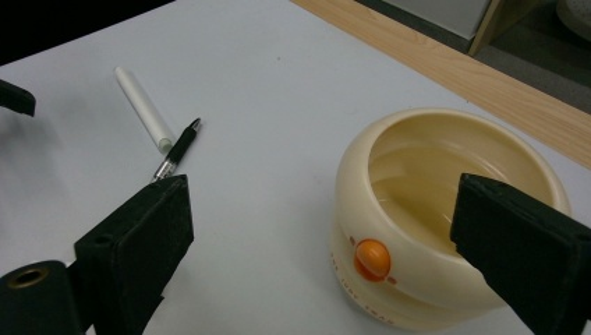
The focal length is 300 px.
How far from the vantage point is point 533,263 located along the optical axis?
0.067 metres

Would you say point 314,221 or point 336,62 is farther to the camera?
point 336,62

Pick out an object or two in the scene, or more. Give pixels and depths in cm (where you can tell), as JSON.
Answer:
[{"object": "orange button", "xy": [372, 257], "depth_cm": 12.3}, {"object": "cup", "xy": [448, 210]}]

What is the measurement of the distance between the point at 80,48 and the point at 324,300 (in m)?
0.426

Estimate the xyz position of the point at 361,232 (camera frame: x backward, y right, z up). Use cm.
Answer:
(-12.9, 2.8, -2.8)

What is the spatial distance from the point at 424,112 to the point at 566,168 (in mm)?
180

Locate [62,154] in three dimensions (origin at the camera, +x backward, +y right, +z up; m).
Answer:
(-0.285, -0.221, 0.012)

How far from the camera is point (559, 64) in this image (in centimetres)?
120.3

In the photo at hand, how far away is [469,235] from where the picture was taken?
8.6cm

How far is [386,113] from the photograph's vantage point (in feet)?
0.965

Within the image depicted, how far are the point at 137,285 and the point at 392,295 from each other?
0.119m

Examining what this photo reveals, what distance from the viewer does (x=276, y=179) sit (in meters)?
0.256

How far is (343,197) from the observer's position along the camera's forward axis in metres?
0.139

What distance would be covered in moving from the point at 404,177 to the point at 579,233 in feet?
0.427

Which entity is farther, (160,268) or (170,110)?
(170,110)

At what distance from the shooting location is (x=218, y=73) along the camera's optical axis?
0.343m

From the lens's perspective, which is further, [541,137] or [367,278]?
[541,137]

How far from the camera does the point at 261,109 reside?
12.04 inches
